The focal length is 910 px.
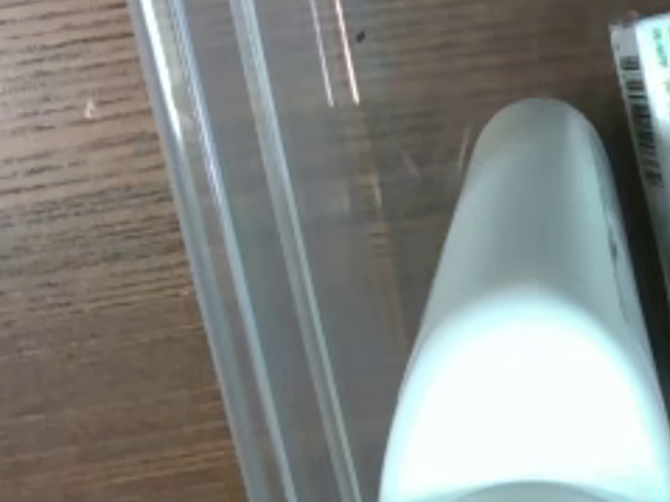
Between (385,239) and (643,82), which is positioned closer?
(643,82)

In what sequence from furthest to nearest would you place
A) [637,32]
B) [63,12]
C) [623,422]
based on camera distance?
[63,12] → [637,32] → [623,422]

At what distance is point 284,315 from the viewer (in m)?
0.209

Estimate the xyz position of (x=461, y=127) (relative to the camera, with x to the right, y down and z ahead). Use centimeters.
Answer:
(2.7, -2.6, 19.4)

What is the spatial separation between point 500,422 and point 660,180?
0.314ft

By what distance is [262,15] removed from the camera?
7.66 inches

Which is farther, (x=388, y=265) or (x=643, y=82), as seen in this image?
(x=388, y=265)

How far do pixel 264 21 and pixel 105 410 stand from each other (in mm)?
93

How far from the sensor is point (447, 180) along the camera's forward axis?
0.197 meters

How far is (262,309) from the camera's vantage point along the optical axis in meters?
0.209

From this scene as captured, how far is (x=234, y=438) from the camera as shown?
0.712 feet

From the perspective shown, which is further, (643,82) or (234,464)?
(234,464)

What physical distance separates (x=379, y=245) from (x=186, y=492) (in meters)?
0.073

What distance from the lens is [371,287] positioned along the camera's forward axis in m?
0.205

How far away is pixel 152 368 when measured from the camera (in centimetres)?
21.5

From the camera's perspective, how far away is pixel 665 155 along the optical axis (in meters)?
0.157

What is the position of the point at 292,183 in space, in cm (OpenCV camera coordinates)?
(-0.8, -1.4, 20.2)

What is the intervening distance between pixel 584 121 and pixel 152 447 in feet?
0.397

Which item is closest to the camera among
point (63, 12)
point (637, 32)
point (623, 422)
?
point (623, 422)

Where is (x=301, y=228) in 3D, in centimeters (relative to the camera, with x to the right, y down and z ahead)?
(-0.6, -0.5, 20.4)

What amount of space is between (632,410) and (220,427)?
0.148 metres

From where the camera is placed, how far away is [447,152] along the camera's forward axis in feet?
0.641

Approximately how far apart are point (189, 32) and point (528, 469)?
0.466 ft
